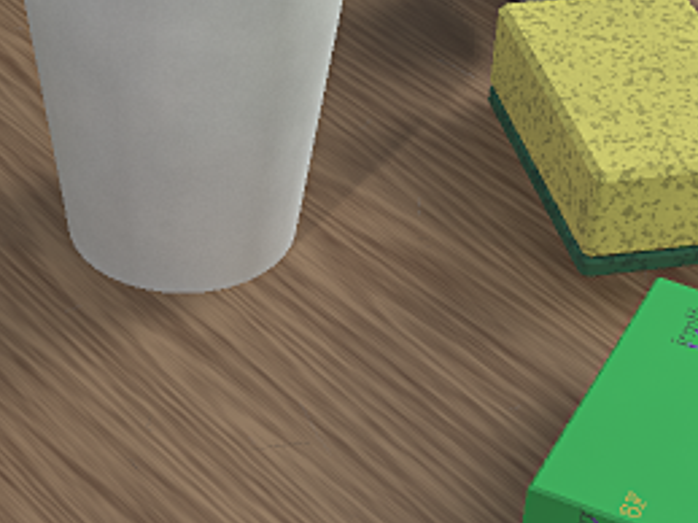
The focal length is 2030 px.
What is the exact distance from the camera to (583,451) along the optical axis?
452mm

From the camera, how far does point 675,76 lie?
1.857ft

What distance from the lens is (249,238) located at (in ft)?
1.731

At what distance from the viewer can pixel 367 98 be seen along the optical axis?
611 millimetres

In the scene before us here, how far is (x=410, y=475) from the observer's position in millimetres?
484

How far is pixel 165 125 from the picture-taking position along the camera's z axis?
1.616 ft

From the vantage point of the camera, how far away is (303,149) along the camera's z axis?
52.4cm
